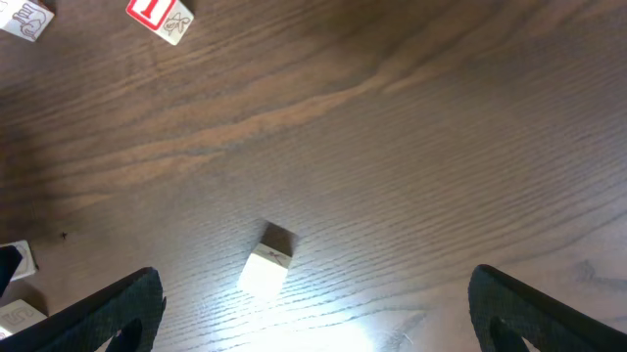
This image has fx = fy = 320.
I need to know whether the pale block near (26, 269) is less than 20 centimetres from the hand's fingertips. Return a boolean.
False
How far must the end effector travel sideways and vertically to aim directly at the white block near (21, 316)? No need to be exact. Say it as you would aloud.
Twenty-five centimetres to the left, then fifteen centimetres down
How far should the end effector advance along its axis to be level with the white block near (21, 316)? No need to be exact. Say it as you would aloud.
Twelve centimetres
